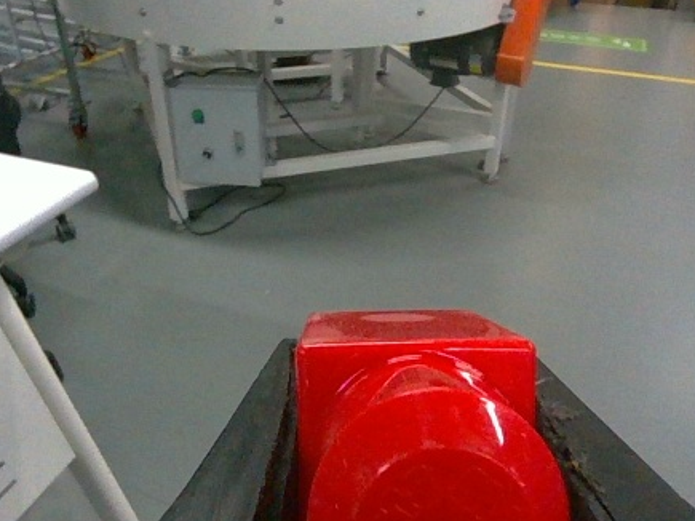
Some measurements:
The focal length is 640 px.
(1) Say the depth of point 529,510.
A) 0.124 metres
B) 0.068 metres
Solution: B
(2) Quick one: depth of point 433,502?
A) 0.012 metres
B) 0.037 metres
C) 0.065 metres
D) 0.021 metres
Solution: C
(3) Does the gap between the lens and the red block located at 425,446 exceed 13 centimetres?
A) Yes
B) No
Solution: B
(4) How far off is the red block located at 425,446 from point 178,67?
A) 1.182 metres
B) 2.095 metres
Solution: B
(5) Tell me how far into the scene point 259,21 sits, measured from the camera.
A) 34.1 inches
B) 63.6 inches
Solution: B
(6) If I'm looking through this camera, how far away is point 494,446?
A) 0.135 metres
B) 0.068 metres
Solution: B
